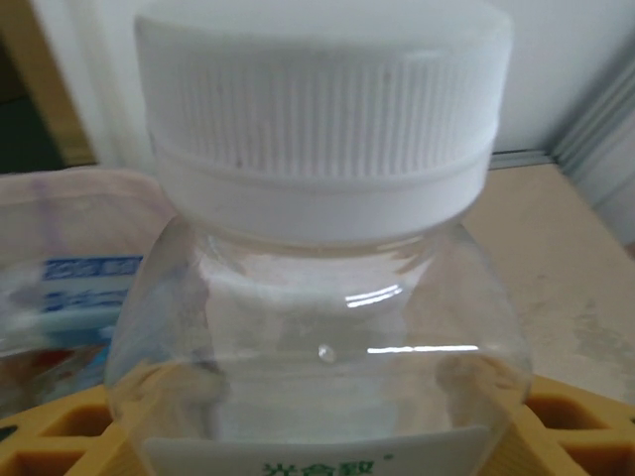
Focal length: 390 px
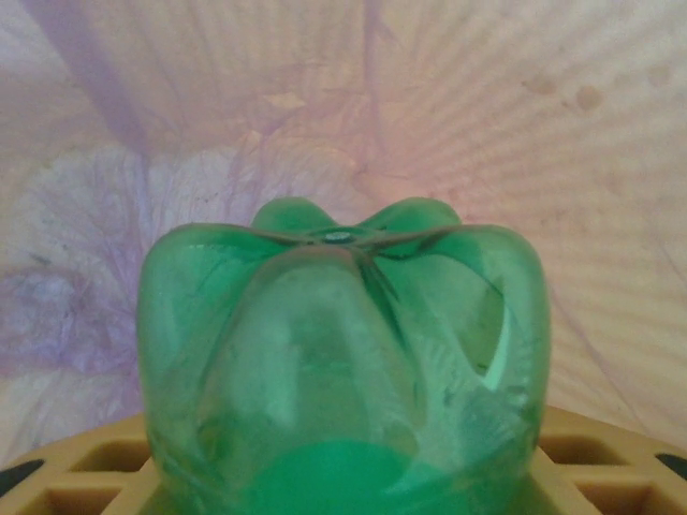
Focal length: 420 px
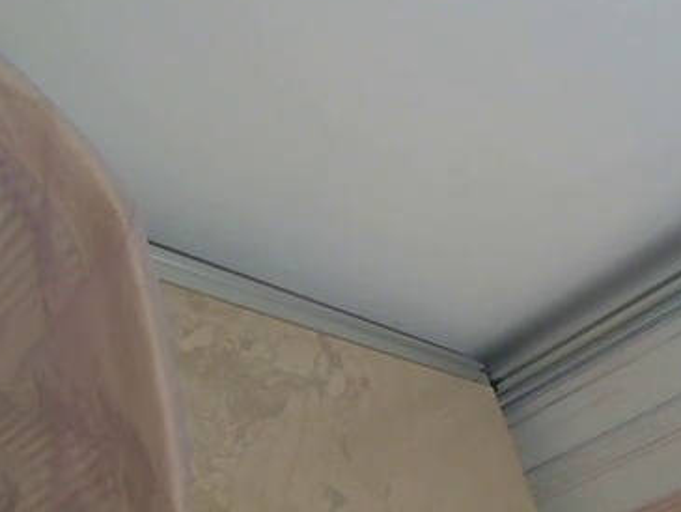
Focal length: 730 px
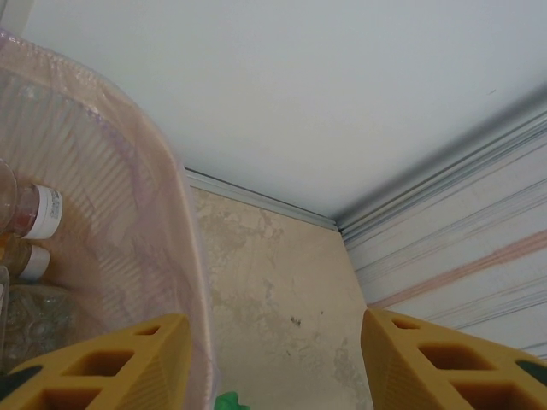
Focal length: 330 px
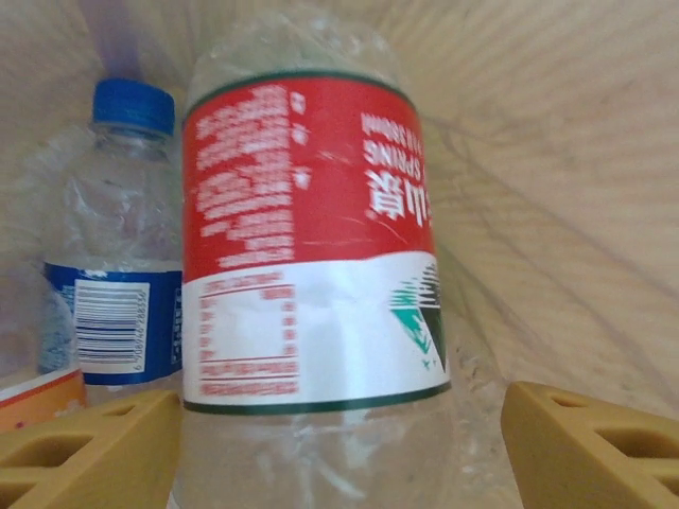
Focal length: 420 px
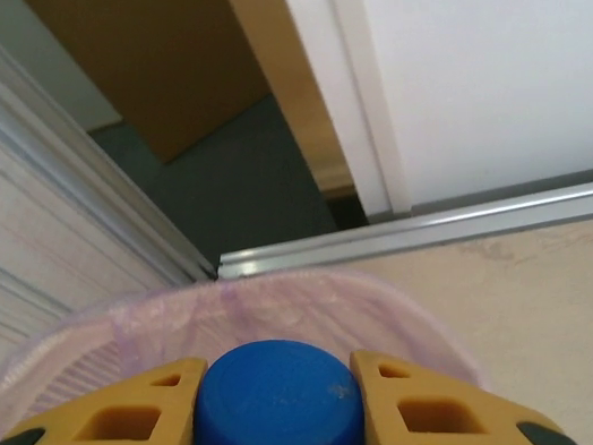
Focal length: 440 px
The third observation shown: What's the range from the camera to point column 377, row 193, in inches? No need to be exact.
Approx. 31 in
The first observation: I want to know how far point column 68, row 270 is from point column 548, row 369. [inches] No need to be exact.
Approx. 25 in
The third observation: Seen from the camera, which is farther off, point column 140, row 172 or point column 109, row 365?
Point column 140, row 172
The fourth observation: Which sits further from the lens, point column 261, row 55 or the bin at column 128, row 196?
Point column 261, row 55
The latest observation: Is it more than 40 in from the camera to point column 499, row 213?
No
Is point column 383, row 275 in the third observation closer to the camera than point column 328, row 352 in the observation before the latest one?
No
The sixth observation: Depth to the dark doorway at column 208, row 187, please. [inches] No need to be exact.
Approx. 71 in
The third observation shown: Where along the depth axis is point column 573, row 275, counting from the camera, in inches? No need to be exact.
Approx. 40 in
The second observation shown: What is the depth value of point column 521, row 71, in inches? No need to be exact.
Approx. 9 in
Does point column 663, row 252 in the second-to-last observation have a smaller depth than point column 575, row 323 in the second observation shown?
Yes
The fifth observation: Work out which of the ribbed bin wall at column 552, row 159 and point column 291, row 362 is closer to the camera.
Point column 291, row 362
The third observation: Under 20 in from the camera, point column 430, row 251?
No
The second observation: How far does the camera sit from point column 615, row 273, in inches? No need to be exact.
Approx. 10 in
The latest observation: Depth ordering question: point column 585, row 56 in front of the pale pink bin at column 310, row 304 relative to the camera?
No
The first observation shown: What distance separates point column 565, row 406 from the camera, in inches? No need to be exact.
Approx. 3 in
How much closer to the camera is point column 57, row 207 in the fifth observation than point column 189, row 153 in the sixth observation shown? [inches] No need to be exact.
72 in
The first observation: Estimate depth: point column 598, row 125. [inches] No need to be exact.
Approx. 32 in
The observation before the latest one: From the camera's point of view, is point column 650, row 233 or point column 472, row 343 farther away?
Point column 472, row 343
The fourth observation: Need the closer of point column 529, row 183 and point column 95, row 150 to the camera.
Point column 95, row 150
